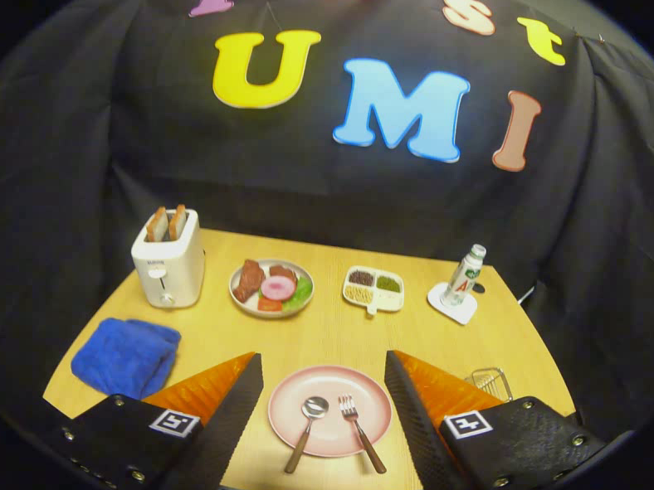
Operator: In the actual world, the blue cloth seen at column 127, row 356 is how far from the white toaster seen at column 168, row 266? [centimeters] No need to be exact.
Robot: Around 20 centimeters
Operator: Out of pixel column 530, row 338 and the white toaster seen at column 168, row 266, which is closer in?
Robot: The white toaster seen at column 168, row 266
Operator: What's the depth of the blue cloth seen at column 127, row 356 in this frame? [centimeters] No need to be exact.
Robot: Around 30 centimeters
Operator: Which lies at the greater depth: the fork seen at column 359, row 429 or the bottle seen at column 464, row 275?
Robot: The bottle
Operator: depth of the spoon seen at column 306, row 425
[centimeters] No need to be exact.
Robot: Around 33 centimeters
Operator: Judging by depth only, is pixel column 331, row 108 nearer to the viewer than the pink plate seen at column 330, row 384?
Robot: No
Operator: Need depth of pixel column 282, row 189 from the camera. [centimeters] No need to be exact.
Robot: Around 75 centimeters
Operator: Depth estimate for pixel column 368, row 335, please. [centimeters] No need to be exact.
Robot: Around 55 centimeters
